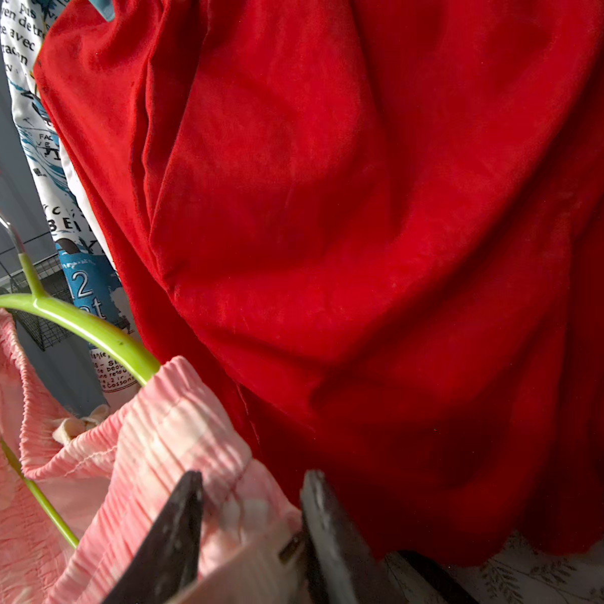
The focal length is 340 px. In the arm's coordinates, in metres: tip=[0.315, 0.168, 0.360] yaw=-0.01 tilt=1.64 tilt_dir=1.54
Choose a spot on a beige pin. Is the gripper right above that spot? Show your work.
Beige pin: at (248, 570)
Going straight down, the gripper lands at: (259, 489)
Gap right in the picture ~ 0.000 m
Gap up in the picture ~ -0.024 m
Picture right, in the arm's axes = (cos(yaw), sin(yaw)) = (cos(-0.01), sin(-0.01)) = (1.000, -0.010)
Picture up, in the arm's axes = (-sin(yaw), cos(yaw)) = (0.010, 1.000)
Move = gap right * picture right + gap up * picture up = 0.000 * (1.000, -0.010) + (-0.024) * (0.010, 1.000) = (0.000, -0.024) m
Goal = tip + move = (0.315, 0.168) + (0.000, -0.024) = (0.315, 0.144) m
Distance to move = sqrt(0.000**2 + (-0.024)**2) = 0.024 m
Lined up (within 0.02 m)? 0.024 >= 0.02, so no
